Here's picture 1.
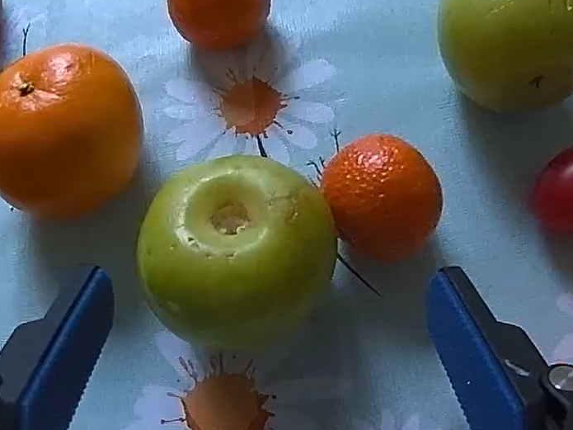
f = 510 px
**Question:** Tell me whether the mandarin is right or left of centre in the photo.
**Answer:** right

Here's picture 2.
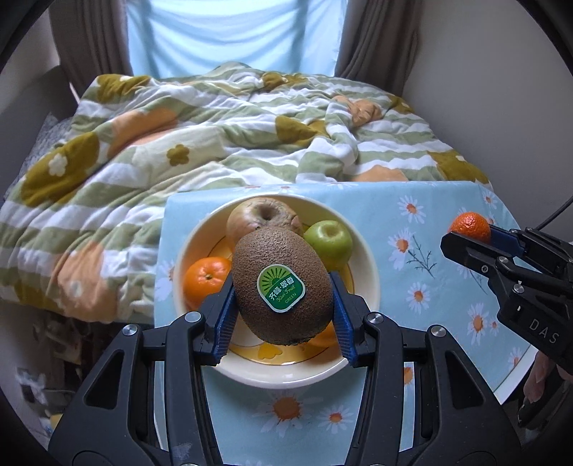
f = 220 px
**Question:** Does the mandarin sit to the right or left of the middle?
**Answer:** right

